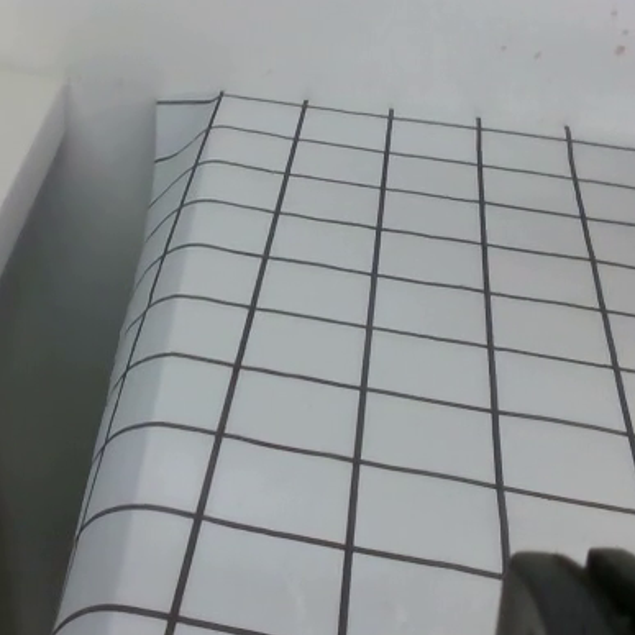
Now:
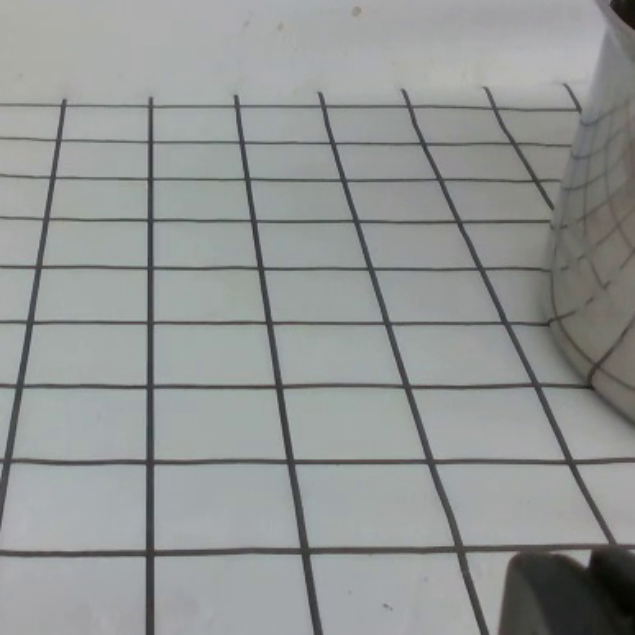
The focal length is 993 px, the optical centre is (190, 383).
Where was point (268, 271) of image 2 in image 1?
[494, 296]
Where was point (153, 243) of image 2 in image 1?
[379, 251]
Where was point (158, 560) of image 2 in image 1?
[356, 556]
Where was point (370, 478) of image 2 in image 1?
[581, 519]
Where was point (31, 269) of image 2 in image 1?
[258, 258]
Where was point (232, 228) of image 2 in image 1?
[460, 248]
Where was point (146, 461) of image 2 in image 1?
[353, 460]
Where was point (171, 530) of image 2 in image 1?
[372, 531]
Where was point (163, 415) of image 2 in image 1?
[374, 419]
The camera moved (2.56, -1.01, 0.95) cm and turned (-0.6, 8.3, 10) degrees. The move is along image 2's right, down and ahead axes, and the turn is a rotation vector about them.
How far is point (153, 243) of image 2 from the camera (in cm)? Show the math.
In image 1: (379, 251)
Lens distortion: small
With the camera's turn undone = (379, 251) rotated by (0.6, -8.3, -10) degrees = (208, 225)
Shift in x = 208 - 153 = 55 px
Pixels from centre = 208 - 190 = 18 px
Depth = (focal length × move right - pixels from centre × move ahead) / shift = (993 × 2.56 - 18 × 0.95) / 55 = (2542.08 - 17.1) / 55 = 2524.98 / 55 = 45.9 cm
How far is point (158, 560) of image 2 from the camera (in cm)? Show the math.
In image 1: (356, 556)
Lens distortion: small
With the camera's turn undone = (356, 556) rotated by (0.6, -8.3, -10) degrees = (237, 524)
Shift in x = 237 - 158 = 79 px
Pixels from centre = 237 - 190 = 47 px
Depth = (focal length × move right - pixels from centre × move ahead) / shift = (993 × 2.56 - 47 × 0.95) / 79 = (2542.08 - 44.65) / 79 = 2497.43 / 79 = 31.6 cm
